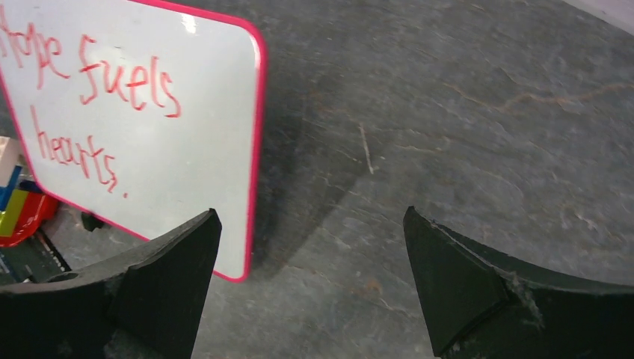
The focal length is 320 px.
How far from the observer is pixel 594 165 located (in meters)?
0.363

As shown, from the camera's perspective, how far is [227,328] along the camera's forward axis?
0.390 m

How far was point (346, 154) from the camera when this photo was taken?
41.5 centimetres

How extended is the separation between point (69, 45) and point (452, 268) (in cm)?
39.1

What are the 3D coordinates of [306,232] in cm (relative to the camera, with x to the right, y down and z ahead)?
(-1.1, 6.4, 40.1)

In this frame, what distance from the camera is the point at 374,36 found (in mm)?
448

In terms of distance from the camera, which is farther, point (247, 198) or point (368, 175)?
point (368, 175)

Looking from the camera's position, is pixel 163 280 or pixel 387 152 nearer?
pixel 163 280

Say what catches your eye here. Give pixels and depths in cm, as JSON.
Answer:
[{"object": "whiteboard", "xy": [149, 172], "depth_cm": 34.8}]

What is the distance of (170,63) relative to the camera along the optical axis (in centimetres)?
27.7

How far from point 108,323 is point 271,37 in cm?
47.5

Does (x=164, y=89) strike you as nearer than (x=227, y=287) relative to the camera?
Yes

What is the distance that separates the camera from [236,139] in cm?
28.4

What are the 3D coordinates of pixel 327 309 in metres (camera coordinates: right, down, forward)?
(0.014, 0.150, 0.376)

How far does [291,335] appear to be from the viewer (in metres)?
0.376

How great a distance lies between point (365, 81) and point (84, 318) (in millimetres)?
421

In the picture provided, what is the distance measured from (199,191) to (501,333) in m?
0.305

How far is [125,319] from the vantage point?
7.6 cm
